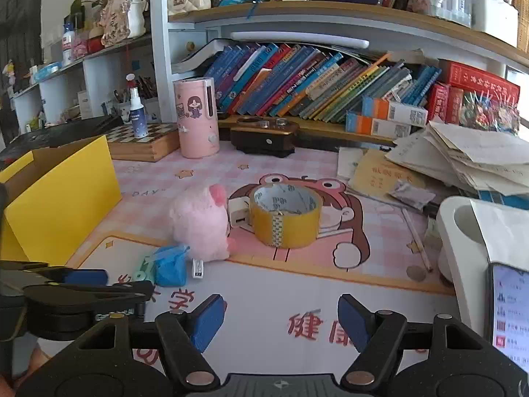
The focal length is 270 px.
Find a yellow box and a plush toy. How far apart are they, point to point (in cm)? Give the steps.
Yellow box: at (61, 190), depth: about 26.7 cm
Plush toy: at (199, 216), depth: about 25.6 cm
Gap across the image: about 20.9 cm
Depth gap = 26.7 - 25.6 = 1.1 cm
Distance = sqrt(gap across the image^2 + depth gap^2) = sqrt(20.9^2 + 1.1^2) = 20.9 cm
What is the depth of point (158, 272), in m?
0.249
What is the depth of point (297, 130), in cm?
52.4
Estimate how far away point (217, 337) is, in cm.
22.3
